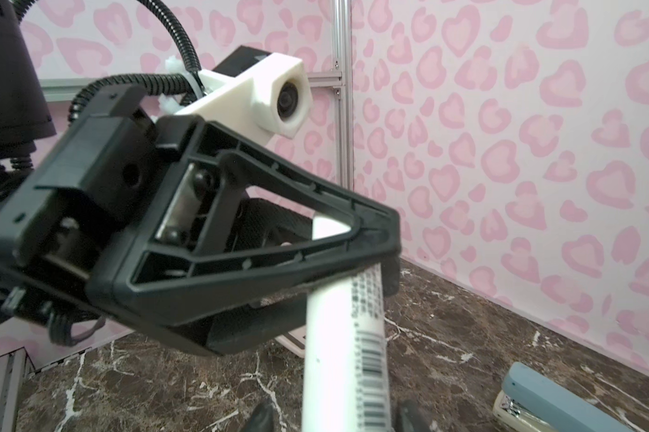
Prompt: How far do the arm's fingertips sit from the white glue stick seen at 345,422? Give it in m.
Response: 0.015 m from the fingertips.

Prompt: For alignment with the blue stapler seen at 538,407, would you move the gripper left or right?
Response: The blue stapler seen at 538,407? right.

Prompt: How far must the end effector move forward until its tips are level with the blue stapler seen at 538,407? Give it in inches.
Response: Approx. 6.4 in.

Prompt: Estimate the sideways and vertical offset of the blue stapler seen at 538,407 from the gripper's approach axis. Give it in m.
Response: Go 0.237 m to the right and 0.254 m down.

